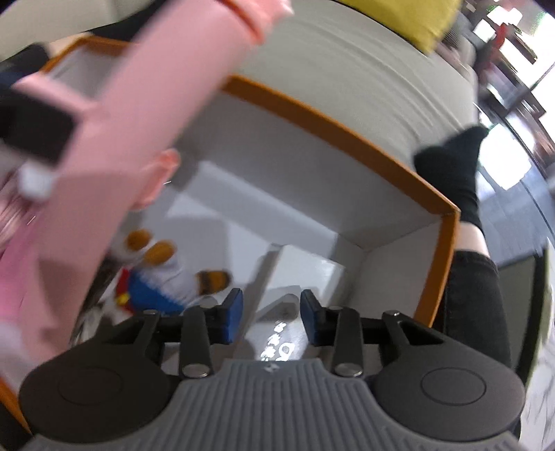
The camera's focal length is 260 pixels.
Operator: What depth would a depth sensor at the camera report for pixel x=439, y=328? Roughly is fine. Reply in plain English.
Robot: 7 inches from the camera.
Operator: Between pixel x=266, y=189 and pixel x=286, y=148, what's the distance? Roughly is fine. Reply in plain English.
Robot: Straight line: 3 inches.
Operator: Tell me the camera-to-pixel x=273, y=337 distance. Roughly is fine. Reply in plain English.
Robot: I'd say 7 inches.
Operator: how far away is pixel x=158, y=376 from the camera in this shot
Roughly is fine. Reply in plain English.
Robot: Roughly 2 inches.
